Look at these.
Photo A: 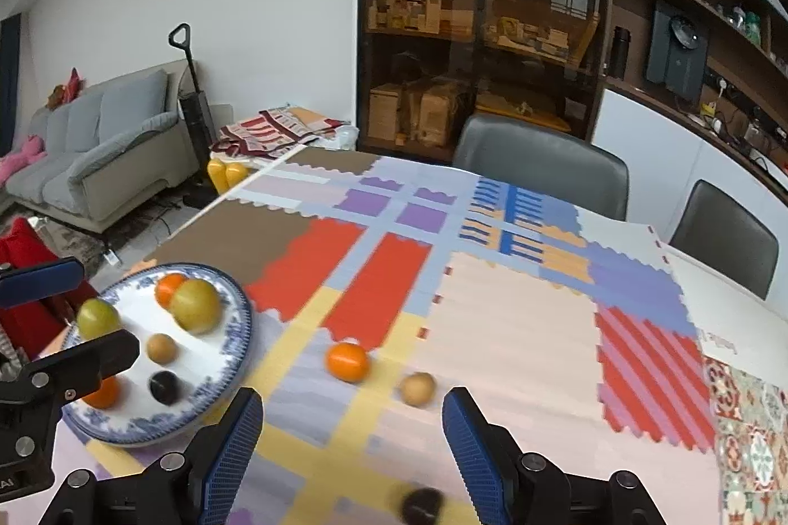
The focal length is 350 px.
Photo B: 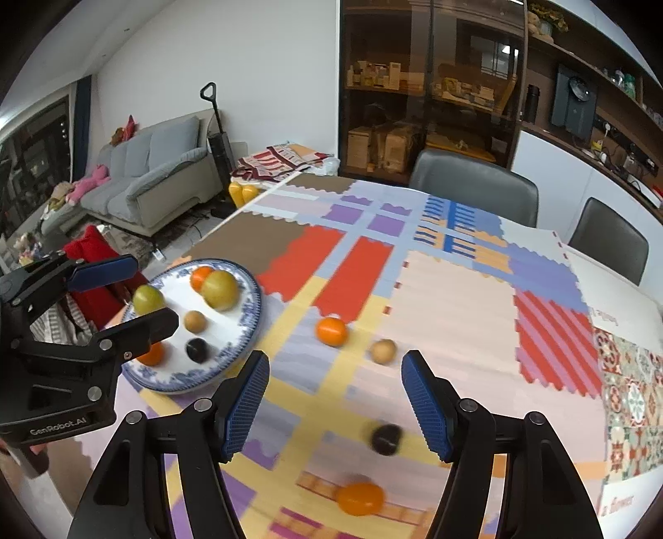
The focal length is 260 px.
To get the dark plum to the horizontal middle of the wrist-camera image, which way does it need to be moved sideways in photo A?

Right

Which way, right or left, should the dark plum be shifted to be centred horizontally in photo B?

Right

